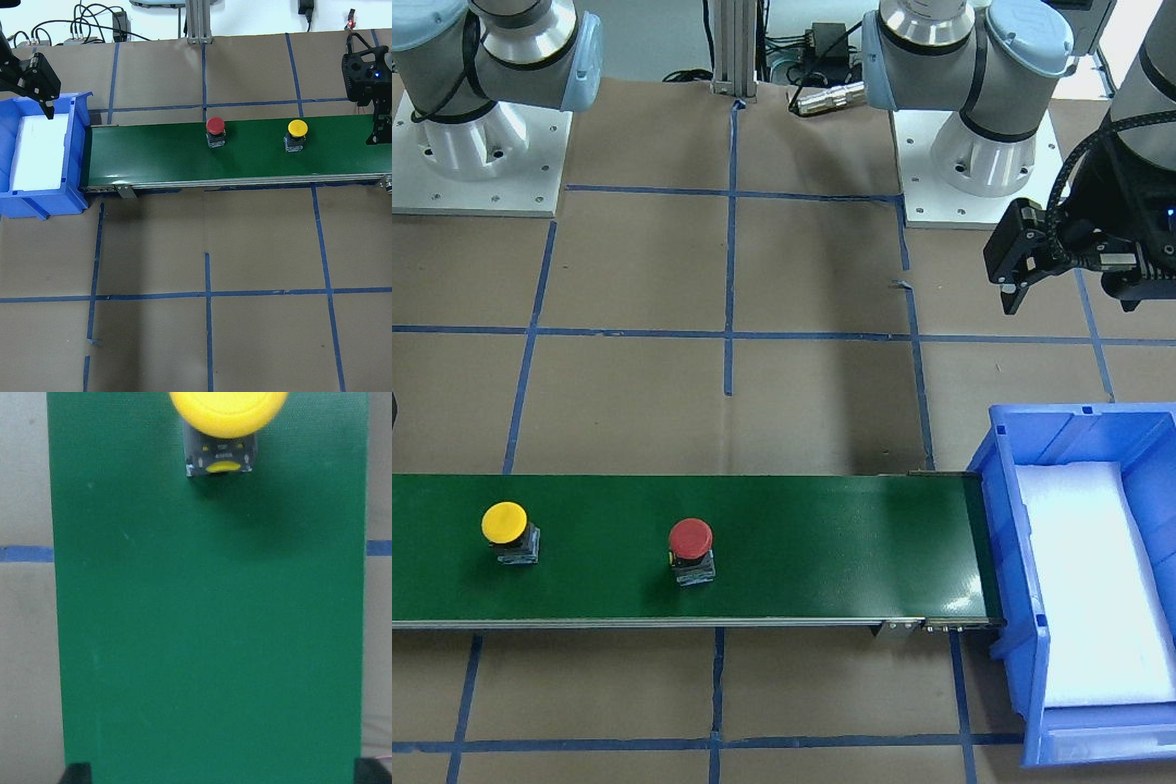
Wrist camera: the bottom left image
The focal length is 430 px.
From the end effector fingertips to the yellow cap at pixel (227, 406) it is 12.5 centimeters.
